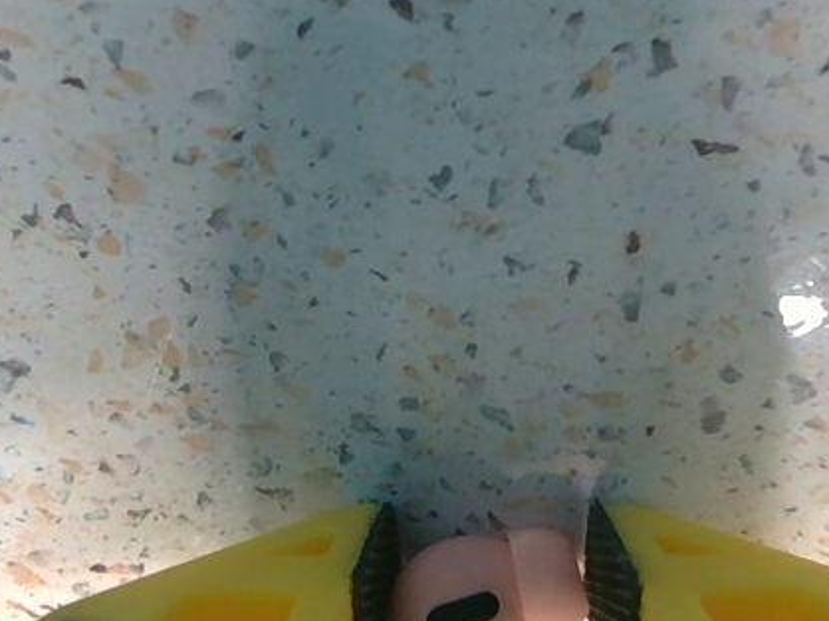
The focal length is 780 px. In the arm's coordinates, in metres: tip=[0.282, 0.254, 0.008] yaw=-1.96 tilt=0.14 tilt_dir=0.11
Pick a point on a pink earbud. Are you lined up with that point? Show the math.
Pink earbud: pixel (488, 608)
Spot straight below the gripper: (492, 544)
Gap right in the image ≈ 0.000 m
Gap up in the image ≈ -0.001 m
Image right, in the arm's axes = (cos(yaw), sin(yaw)) = (cos(-1.96), sin(-1.96)) = (-0.379, -0.925)
Image up, in the arm's axes = (-sin(yaw), cos(yaw)) = (0.925, -0.379)
Move = gap right * image right + gap up * image up = 0.000 * (-0.379, -0.925) + (-0.001) * (0.925, -0.379) = (-0.001, 0.000) m
Goal = tip + move = (0.282, 0.254) + (-0.001, 0.000) = (0.281, 0.254) m
Distance to move = sqrt((-0.001)^2 + 0.000^2) = 0.001 m
Lined up (within 0.02 m)? 0.001 < 0.02, so yes
